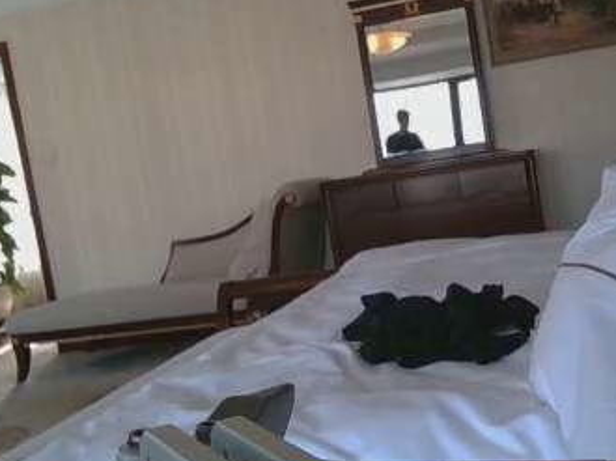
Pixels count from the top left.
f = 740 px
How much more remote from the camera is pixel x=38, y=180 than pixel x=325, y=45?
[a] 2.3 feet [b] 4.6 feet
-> [a] 2.3 feet
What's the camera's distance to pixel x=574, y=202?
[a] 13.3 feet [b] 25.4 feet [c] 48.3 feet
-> [a] 13.3 feet
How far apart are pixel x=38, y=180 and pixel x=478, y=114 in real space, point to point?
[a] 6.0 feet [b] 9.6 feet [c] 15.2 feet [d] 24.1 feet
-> [b] 9.6 feet
